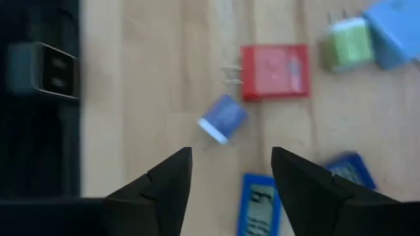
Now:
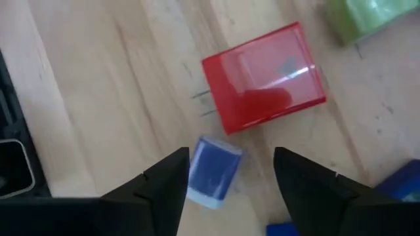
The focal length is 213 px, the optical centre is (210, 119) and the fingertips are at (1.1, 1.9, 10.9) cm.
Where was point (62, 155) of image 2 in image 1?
[102, 84]
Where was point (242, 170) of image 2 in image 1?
[240, 130]
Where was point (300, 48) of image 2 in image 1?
[302, 61]
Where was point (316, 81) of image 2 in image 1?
[305, 82]
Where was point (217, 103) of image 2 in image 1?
[244, 76]
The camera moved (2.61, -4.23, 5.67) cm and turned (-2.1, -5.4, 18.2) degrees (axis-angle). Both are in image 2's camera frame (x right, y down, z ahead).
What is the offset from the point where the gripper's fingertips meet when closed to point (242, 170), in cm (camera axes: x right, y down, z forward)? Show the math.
Match in image 1: (240, 130)
Lens distortion: small
Without the rotation = (240, 130) rotated by (2.1, 5.4, -18.2) degrees = (261, 109)
Disparity in y = 109 - 170 = -61 px
Pixels from centre = 109 - 119 = -10 px
Depth = (focal length · move down - pixels from centre · move ahead) / disparity = (213 · (-4.23) - (-10) · 5.67) / (-61) = (-900.99 - (-56.7)) / (-61) = -844.29 / (-61) = 13.8 cm
Right of the camera = (x - centre x) · depth / focal length = (242 - 210) · 13.8 / 213 = 2.1 cm
Down from the camera = (y - centre y) · depth / focal length = (170 - 119) · 13.8 / 213 = 3.3 cm
From the fingertips = (right, down, depth) - fingertips = (2.1, 3.3, 13.8) - (1.1, 1.9, 10.9) = (1.0, 1.4, 2.9) cm
Between the fingers? no
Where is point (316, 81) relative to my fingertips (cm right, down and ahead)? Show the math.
Match in image 1: (305, 82)
Lens distortion: small
Without the rotation = (305, 82) rotated by (2.1, 5.4, -18.2) degrees = (312, 39)
Disparity in y = 39 - 81 = -42 px
Pixels from centre = 39 - 119 = -80 px
Depth = (focal length · move down - pixels from centre · move ahead) / disparity = (213 · (-4.23) - (-80) · 5.67) / (-42) = (-900.99 - (-453.6)) / (-42) = -447.39 / (-42) = 10.7 cm
Right of the camera = (x - centre x) · depth / focal length = (316 - 210) · 10.7 / 213 = 5.3 cm
Down from the camera = (y - centre y) · depth / focal length = (81 - 119) · 10.7 / 213 = -1.9 cm
From the fingertips = (right, down, depth) - fingertips = (5.3, -1.9, 10.7) - (1.1, 1.9, 10.9) = (4.2, -3.8, -0.2) cm
Between the fingers? no
